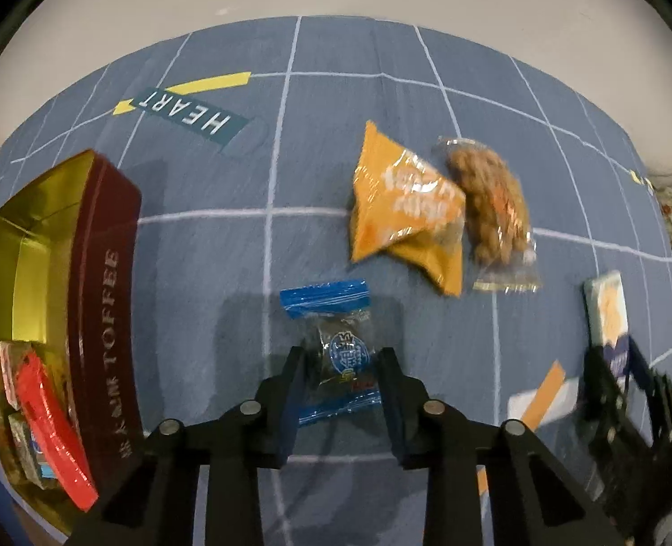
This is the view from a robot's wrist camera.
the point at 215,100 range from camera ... 6 inches.
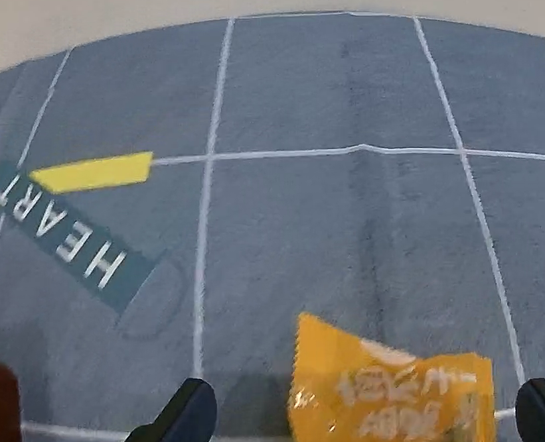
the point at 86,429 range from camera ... 5 inches.
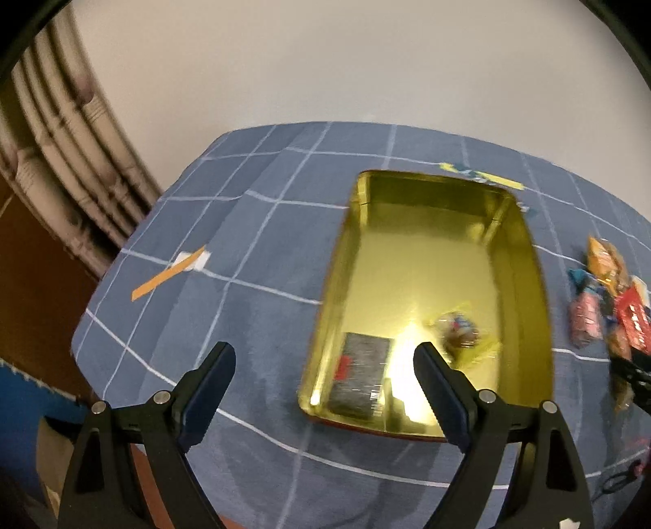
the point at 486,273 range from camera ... 8 inches.
